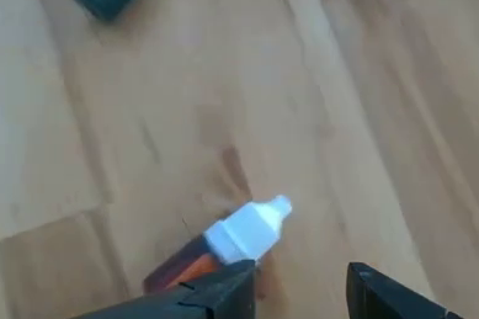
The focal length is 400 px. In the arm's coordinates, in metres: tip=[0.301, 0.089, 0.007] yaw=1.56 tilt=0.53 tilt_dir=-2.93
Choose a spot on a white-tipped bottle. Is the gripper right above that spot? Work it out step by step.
White-tipped bottle: at (240, 238)
Going straight down, the gripper lands at: (308, 277)
Offset right in the image ≈ -0.019 m
Offset up in the image ≈ 0.011 m
Image right, in the arm's axes = (cos(yaw), sin(yaw)) = (cos(1.56), sin(1.56)) = (0.011, 1.000)
Image up, in the arm's axes = (-sin(yaw), cos(yaw)) = (-1.000, 0.011)
Move = offset right * image right + offset up * image up = -0.019 * (0.011, 1.000) + 0.011 * (-1.000, 0.011) = (-0.011, -0.019) m
Target = tip + move = (0.301, 0.089) + (-0.011, -0.019) = (0.290, 0.070) m
Distance to move = sqrt((-0.011)^2 + (-0.019)^2) = 0.022 m
Lined up (within 0.02 m)? 0.022 >= 0.02, so no
